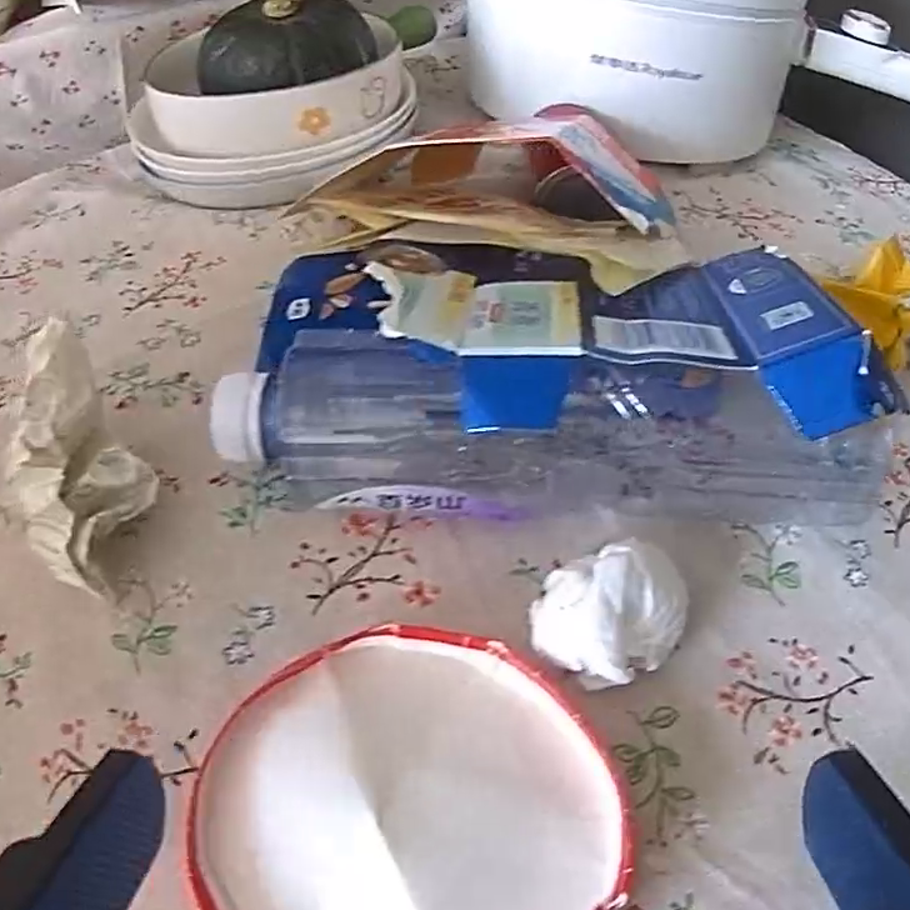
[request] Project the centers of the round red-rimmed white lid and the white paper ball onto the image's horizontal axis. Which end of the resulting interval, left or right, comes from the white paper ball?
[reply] right
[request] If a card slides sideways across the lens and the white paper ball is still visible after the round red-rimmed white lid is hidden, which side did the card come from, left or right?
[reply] left
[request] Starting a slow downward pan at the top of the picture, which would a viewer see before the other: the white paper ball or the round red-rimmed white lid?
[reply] the white paper ball
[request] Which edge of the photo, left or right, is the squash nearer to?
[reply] left
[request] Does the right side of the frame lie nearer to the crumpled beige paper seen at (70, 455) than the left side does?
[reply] no
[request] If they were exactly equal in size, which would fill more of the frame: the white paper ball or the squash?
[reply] the white paper ball
